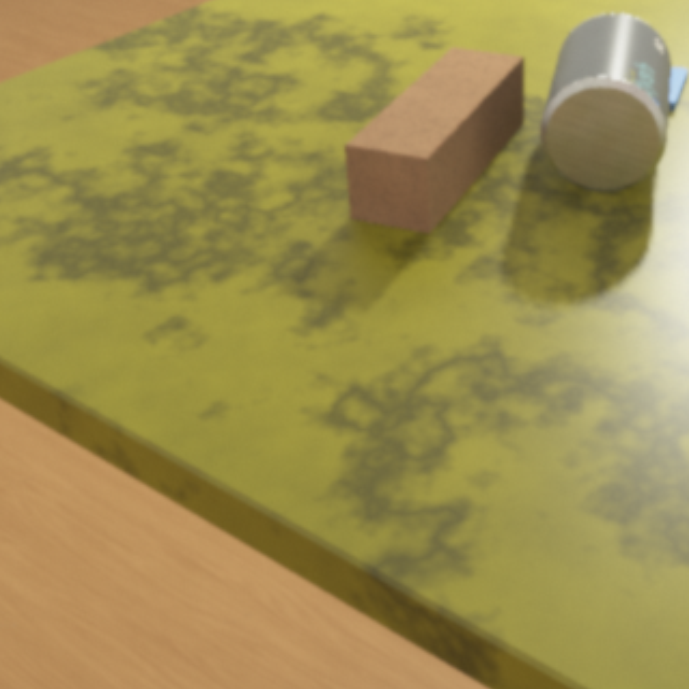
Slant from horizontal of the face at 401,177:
90 deg
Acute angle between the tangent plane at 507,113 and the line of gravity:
0 deg
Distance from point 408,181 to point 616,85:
13 cm
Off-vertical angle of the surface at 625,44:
76 deg
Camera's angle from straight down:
55 deg
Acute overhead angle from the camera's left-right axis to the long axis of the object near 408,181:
63 deg
